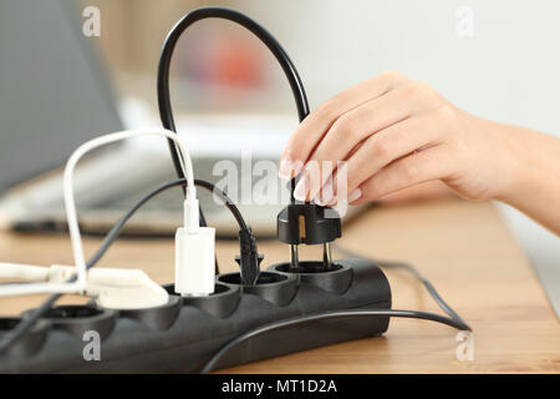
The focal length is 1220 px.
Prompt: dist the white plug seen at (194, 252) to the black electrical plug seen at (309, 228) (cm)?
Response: 7.6

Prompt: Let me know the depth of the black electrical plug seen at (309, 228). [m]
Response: 0.712

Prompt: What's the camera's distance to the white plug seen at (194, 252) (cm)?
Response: 67.4

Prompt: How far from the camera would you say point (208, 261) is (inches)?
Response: 26.5

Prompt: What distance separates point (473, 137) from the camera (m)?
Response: 0.854

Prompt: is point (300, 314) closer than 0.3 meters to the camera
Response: No.

